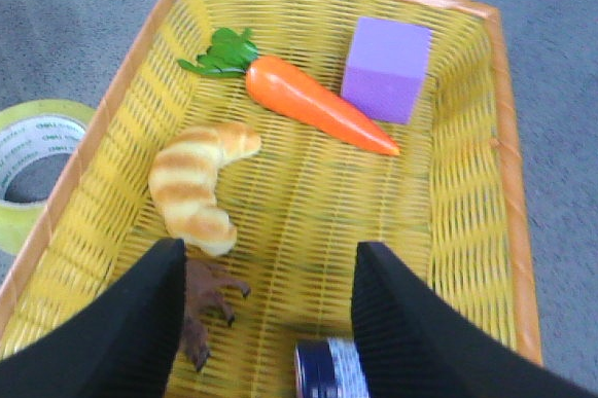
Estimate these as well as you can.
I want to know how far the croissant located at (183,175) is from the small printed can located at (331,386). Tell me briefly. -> Close to 16.5 centimeters.
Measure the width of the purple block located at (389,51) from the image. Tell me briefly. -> About 5.9 centimeters across.
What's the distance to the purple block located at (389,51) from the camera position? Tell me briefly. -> 40.0 centimeters or so.
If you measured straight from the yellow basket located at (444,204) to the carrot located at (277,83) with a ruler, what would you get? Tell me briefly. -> That's roughly 16.0 centimeters.
